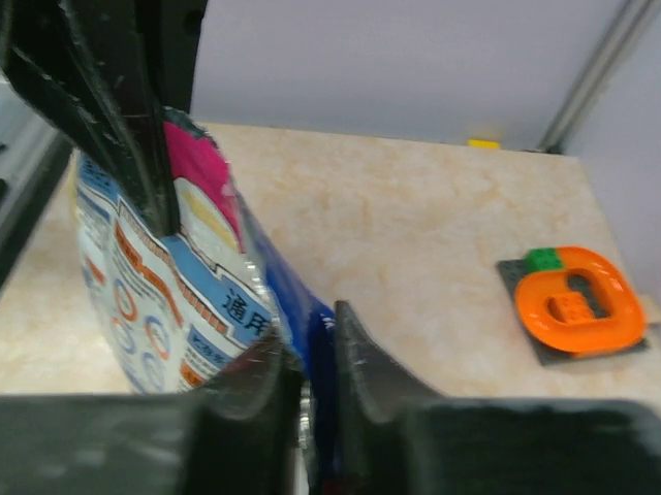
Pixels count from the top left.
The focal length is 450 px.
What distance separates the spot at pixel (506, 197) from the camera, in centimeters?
From where the picture was taken, the spot at pixel (506, 197) is about 60.2 centimeters away.
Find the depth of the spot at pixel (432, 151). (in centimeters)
In camera coordinates, the spot at pixel (432, 151) has a depth of 64.7 centimeters.
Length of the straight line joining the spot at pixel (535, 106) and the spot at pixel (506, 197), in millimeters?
The distance from the spot at pixel (535, 106) to the spot at pixel (506, 197) is 182 millimeters.
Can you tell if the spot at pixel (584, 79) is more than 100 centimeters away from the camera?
nope
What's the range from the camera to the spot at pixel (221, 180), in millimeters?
From where the picture was taken, the spot at pixel (221, 180) is about 146 millimeters away.
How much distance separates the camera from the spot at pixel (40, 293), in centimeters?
Along the camera's viewing axis, the spot at pixel (40, 293) is 45.4 centimeters out.
